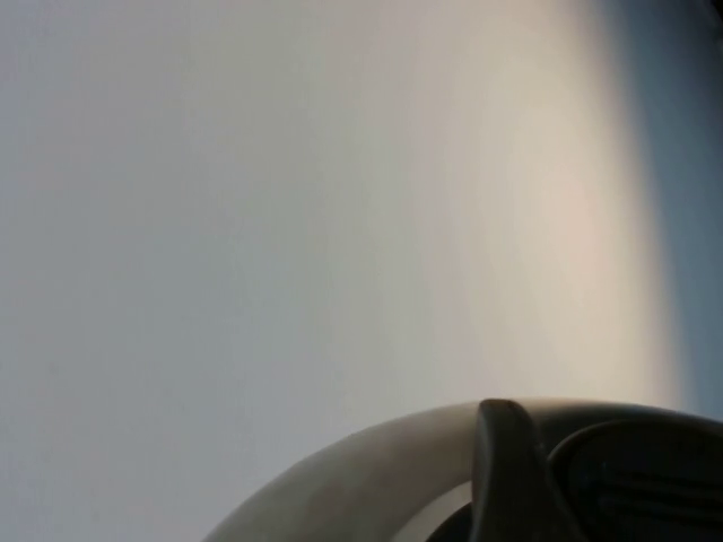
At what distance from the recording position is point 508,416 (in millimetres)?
102

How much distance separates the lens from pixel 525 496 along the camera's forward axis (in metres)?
0.081

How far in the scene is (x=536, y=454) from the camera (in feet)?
0.298

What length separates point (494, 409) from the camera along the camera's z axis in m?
0.107

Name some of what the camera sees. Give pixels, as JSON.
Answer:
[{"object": "knob", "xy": [644, 480]}]

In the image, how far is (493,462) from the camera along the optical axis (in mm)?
89

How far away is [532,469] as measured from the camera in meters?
0.087

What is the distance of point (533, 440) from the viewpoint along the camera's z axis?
9.5 cm
